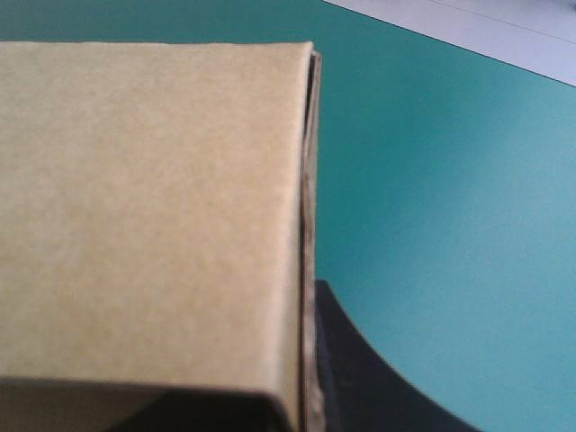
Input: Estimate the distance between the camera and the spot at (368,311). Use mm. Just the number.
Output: 262
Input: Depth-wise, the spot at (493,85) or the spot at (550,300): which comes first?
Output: spot at (550,300)
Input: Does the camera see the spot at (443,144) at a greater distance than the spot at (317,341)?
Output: Yep.
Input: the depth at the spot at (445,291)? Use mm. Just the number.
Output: 270
